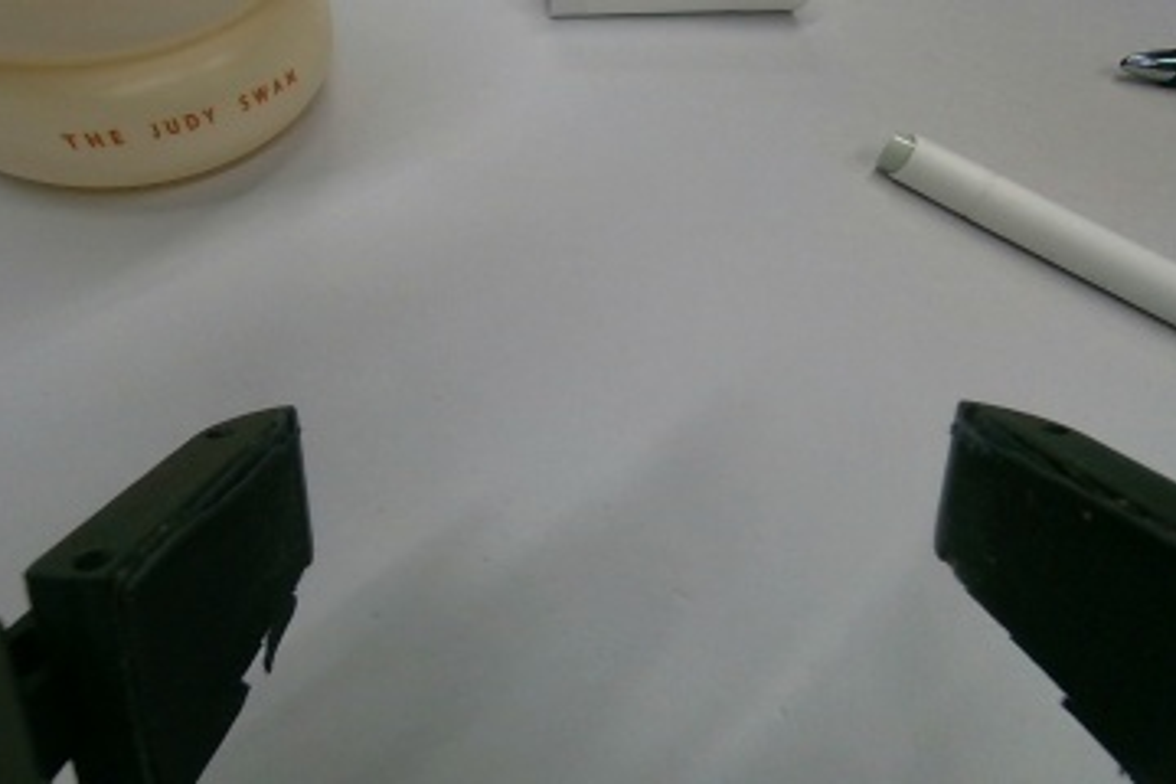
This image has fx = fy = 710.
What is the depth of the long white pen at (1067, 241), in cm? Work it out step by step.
Actual size: about 1.3 cm
Edges: (1056, 265), (1081, 215)
Apparent size = sqrt((1081 - 1056)^2 + (265 - 215)^2) = 56 px
Distance from the camera = focal length * actual size / apparent size = 710 * 1.3 / 56 = 16.5 cm
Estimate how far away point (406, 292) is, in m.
0.17
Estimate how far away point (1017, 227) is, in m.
0.18
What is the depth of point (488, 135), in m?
0.20
